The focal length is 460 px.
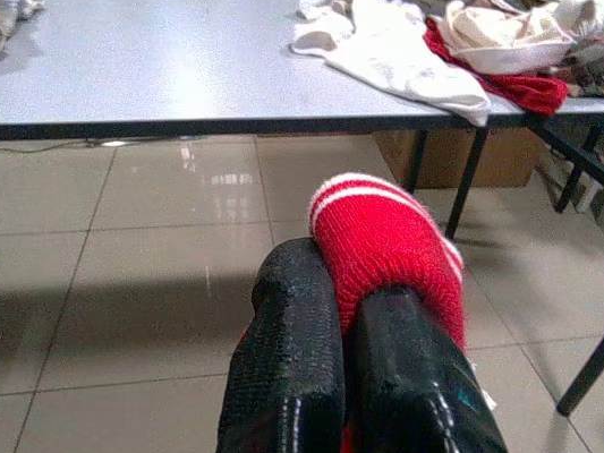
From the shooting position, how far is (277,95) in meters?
0.438

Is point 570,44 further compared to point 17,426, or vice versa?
point 17,426

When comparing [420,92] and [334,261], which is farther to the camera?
[420,92]

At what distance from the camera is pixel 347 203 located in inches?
3.32

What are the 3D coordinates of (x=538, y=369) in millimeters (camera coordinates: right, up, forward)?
(530, -321, 1036)

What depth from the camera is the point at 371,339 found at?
0.063 meters

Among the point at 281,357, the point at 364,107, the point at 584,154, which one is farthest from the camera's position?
the point at 584,154

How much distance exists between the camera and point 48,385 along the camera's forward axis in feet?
3.137

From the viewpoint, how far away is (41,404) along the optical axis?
0.922m

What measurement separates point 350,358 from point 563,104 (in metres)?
0.493

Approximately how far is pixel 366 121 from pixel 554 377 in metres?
0.889

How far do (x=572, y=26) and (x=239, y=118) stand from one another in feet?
1.222

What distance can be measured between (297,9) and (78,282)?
0.898 m

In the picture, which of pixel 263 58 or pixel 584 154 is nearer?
pixel 263 58

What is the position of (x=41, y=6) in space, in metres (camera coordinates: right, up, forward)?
(-0.360, 0.305, 0.638)

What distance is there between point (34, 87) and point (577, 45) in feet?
1.783

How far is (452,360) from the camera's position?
2.43 inches

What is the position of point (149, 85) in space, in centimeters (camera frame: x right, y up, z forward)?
(-14.6, 13.5, 44.2)

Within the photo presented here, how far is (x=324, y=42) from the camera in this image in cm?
54.1

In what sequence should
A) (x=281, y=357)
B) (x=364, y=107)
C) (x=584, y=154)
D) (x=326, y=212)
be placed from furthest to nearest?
(x=584, y=154), (x=364, y=107), (x=326, y=212), (x=281, y=357)

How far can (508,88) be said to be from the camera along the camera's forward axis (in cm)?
46.4

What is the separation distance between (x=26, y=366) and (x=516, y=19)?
109.1 centimetres

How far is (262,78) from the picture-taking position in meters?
0.469
